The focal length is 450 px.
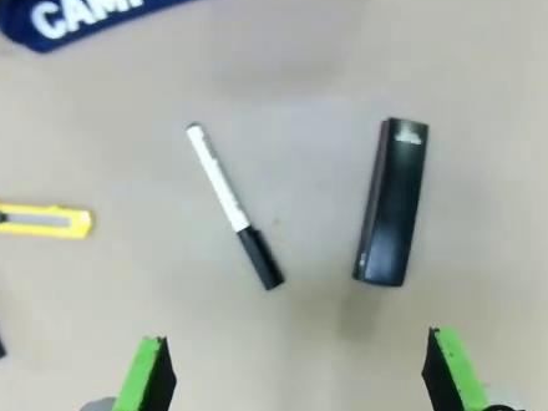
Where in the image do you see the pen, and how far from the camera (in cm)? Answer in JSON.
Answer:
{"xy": [234, 223], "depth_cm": 33.1}

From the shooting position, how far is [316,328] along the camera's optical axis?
1.096 ft

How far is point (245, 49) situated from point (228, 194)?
0.371 ft

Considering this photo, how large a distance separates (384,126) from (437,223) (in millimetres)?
83

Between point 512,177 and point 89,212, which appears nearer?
point 512,177

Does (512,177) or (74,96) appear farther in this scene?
(74,96)

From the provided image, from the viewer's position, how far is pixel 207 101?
339 millimetres

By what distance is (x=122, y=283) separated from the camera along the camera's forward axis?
1.148 feet

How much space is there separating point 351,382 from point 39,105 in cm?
35.2

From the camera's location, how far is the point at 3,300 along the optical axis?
0.364 meters

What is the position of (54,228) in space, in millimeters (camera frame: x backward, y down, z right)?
(-352, 18, -186)

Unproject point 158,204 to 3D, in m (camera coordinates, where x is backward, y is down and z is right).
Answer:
(-0.345, -0.001, -0.089)

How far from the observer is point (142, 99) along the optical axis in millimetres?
344

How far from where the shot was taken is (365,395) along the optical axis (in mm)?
332

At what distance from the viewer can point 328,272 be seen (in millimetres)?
332

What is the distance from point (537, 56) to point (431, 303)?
0.711 feet

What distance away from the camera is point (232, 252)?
1.114 ft
